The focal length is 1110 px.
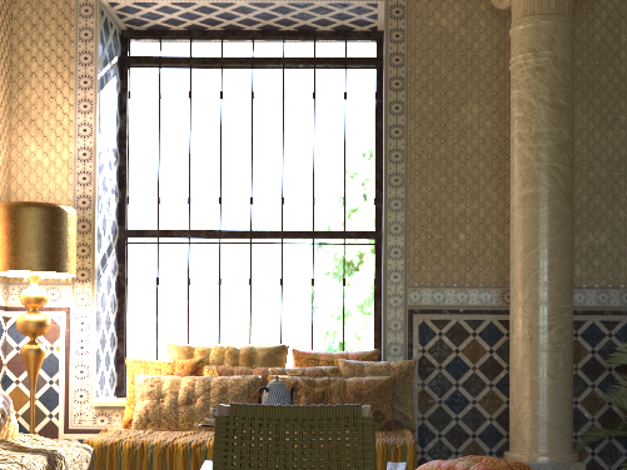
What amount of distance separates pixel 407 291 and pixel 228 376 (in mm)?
1951

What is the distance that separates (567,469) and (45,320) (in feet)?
15.9

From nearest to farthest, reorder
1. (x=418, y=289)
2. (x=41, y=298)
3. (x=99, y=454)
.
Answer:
1. (x=99, y=454)
2. (x=41, y=298)
3. (x=418, y=289)

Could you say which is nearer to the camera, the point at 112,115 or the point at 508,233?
the point at 508,233

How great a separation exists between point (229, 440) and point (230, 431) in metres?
0.03

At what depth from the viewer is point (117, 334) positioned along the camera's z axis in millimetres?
11795

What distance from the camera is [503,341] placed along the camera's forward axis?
10.6 m

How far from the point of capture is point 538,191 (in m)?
9.88

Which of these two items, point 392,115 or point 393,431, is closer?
point 393,431

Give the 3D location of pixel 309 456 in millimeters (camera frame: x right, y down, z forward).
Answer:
(-15, 866, 4272)

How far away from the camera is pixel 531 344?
32.0 ft

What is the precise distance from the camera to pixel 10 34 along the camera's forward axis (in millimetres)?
11253

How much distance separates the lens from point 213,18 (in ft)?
38.6

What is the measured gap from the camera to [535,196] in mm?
9884

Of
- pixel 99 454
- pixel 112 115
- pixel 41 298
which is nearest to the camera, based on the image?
pixel 99 454

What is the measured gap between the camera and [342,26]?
1196 cm

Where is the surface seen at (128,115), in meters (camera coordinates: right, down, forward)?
(-1.97, -1.26, 12.14)

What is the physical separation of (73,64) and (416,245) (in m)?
3.81

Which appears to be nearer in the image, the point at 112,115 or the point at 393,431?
the point at 393,431

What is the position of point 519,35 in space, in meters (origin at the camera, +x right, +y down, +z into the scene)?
(1.87, -1.79, 10.17)

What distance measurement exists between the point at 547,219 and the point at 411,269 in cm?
155

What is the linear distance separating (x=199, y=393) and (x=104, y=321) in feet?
5.83

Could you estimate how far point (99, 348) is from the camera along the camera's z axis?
36.2 feet
